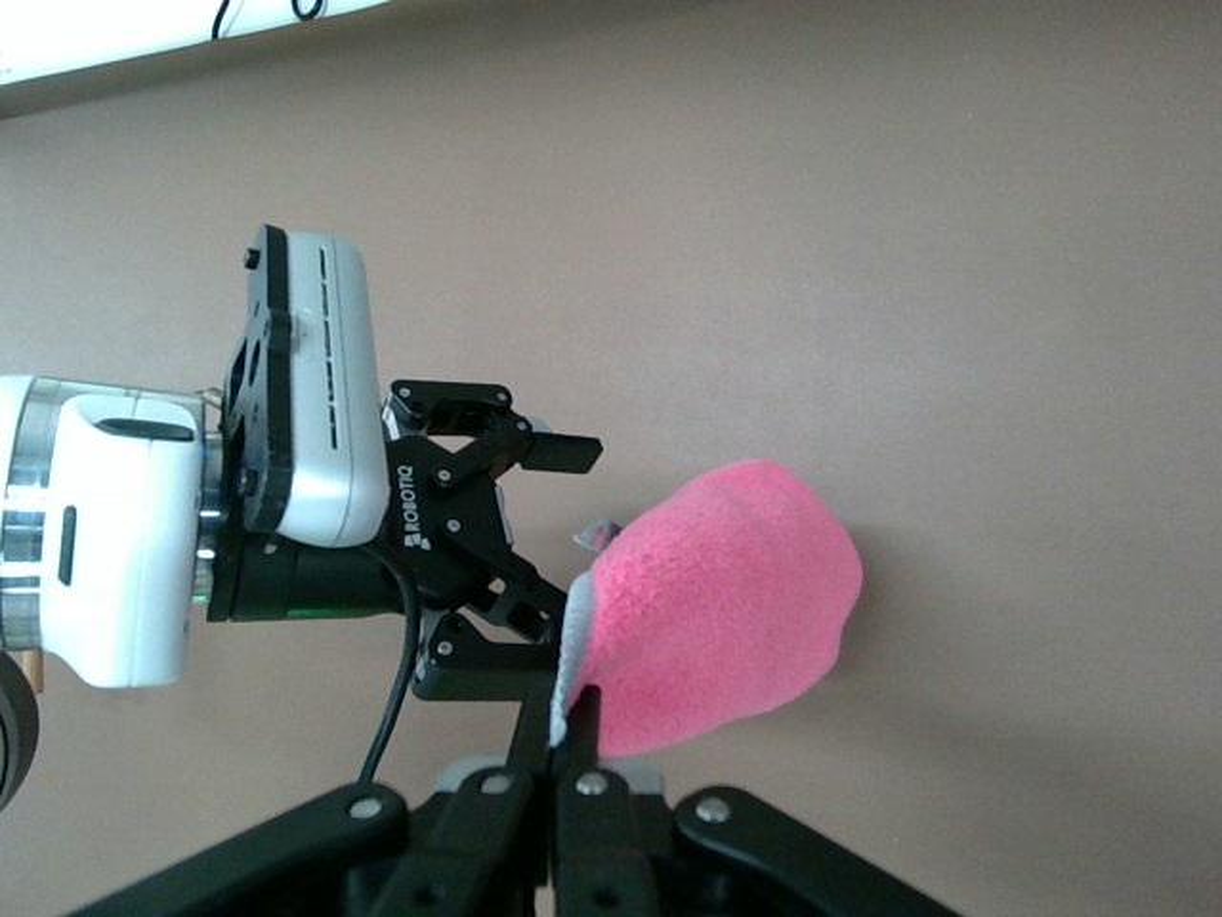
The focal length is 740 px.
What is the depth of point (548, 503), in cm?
59.1
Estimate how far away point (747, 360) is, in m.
0.535
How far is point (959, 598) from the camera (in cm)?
47.3
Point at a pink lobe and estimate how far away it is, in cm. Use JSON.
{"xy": [716, 623], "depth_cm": 20.1}
